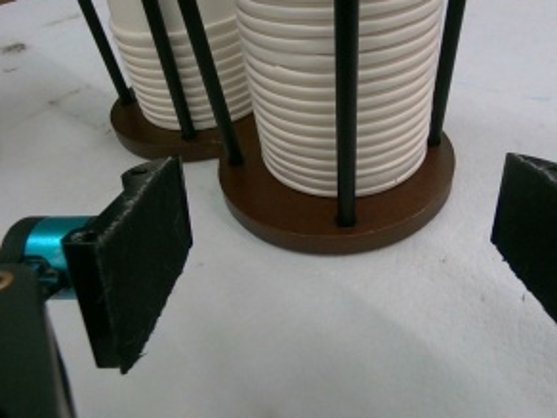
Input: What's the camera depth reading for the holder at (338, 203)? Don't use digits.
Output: fifteen centimetres
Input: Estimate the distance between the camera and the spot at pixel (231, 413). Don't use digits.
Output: twelve centimetres
